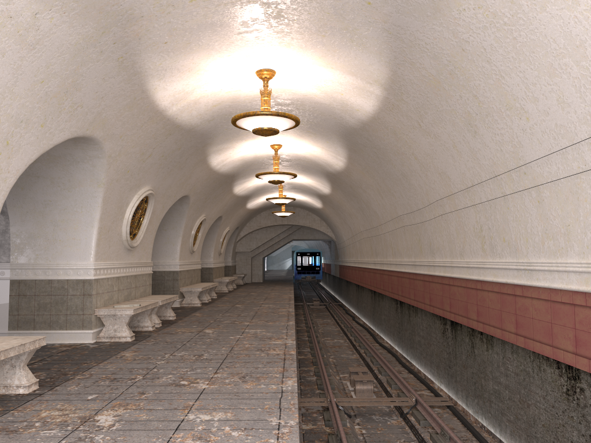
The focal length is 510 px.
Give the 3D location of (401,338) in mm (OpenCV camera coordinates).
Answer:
(2532, 2794, 12237)

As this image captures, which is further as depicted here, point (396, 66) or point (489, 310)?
point (489, 310)

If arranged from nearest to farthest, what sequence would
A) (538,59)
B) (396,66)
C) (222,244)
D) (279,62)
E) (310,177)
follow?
1. (538,59)
2. (396,66)
3. (279,62)
4. (310,177)
5. (222,244)

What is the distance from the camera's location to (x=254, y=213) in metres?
25.2

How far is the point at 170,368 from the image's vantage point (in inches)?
234

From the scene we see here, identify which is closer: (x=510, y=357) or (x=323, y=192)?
(x=510, y=357)

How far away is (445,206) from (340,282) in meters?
20.0

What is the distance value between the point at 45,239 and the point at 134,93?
118 inches

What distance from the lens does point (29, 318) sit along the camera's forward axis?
7884 mm

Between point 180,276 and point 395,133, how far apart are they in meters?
8.26

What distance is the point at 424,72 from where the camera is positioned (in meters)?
5.75

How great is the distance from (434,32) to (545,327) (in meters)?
3.09

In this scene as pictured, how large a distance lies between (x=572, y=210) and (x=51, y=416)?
15.5 feet

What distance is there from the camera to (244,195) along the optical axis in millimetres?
18805

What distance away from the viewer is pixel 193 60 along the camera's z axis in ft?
21.8

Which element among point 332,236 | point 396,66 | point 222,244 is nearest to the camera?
point 396,66

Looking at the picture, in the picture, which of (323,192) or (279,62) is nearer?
(279,62)

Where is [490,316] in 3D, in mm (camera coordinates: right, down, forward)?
(2460, 1195, 6444)

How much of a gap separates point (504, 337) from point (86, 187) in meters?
6.16

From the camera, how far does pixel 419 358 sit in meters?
10.5

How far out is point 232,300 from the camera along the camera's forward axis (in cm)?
1579

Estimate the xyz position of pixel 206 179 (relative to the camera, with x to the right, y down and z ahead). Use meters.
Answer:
(-2.24, -1.07, 12.96)

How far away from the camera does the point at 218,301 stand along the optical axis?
15598mm
